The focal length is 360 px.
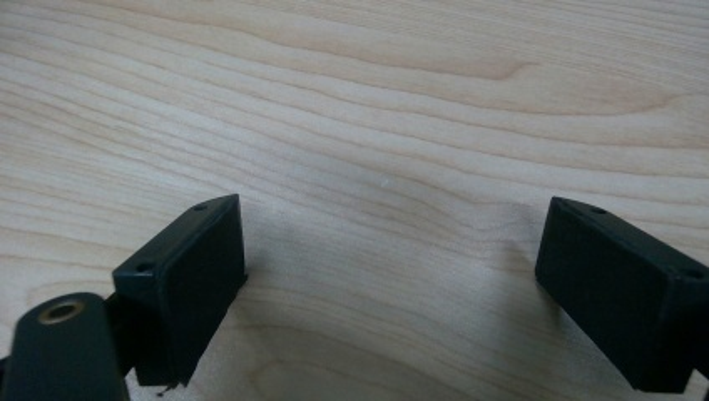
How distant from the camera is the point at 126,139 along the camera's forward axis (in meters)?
0.12

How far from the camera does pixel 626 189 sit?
114 mm

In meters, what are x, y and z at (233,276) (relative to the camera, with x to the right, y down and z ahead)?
(-0.030, 0.019, 0.090)

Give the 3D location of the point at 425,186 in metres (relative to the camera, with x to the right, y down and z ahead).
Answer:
(0.022, -0.004, 0.114)

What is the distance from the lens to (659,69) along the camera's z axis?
0.14 m

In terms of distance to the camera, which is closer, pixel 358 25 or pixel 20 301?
pixel 20 301

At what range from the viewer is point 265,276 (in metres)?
0.10

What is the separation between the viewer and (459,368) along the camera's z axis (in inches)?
3.55

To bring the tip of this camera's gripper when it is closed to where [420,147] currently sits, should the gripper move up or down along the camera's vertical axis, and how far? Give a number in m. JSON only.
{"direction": "up", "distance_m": 0.024}

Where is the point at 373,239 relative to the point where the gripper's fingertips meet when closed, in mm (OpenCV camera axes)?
(-3, 5, -6)

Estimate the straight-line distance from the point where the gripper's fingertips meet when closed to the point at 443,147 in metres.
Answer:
0.03

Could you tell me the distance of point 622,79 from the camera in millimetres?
135

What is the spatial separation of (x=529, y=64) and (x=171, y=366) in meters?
0.15

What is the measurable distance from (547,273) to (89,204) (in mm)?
134

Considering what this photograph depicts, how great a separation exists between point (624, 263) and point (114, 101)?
159mm

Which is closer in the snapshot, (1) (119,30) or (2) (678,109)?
(2) (678,109)

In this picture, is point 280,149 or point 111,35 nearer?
point 280,149

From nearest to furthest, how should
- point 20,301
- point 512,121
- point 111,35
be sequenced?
point 20,301, point 512,121, point 111,35

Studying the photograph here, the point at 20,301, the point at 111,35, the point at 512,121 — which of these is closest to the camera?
the point at 20,301

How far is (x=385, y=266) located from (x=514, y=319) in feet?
0.12

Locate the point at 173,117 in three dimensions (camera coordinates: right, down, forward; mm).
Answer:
(-64, -29, 128)

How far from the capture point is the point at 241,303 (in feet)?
0.32

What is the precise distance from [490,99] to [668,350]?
0.307ft

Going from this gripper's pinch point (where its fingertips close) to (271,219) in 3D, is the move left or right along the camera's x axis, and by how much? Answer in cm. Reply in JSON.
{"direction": "left", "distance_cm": 3.4}

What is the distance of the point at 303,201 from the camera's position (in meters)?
0.11

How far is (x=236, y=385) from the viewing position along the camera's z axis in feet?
0.29

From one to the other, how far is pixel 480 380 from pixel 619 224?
48mm
